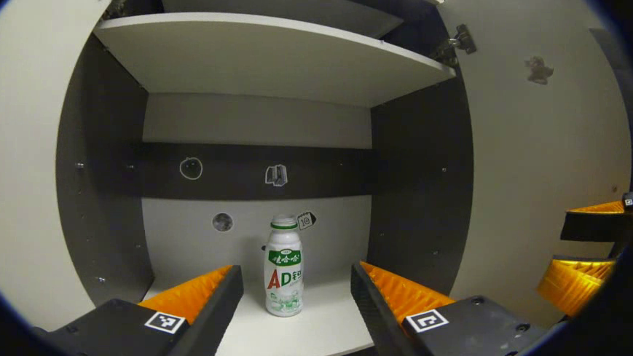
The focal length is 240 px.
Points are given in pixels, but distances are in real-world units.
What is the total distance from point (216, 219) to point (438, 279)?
0.429m

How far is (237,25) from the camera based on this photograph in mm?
180

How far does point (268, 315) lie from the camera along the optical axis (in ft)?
1.099

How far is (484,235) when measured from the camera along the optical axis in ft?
0.843

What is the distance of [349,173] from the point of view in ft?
1.679

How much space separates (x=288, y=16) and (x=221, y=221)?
0.487 m

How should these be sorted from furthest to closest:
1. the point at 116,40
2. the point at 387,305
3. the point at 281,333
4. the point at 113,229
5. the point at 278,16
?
the point at 278,16, the point at 281,333, the point at 113,229, the point at 116,40, the point at 387,305

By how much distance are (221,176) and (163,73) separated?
237 mm

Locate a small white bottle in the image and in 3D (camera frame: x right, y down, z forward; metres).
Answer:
(283, 267), at (-0.045, 0.151, 0.319)

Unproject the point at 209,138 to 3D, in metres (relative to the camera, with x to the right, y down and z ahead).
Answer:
(-0.202, -0.082, 0.402)

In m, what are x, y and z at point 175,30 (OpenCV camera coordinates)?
(-0.149, -0.177, 0.168)

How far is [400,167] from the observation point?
1.473 ft

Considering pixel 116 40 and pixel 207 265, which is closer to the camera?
pixel 116 40

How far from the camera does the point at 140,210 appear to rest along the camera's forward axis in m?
0.345

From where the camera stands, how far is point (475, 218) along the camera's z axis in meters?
0.275

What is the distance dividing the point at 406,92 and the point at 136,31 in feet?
1.478

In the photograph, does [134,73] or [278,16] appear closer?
[134,73]

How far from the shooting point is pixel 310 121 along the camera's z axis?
475 millimetres
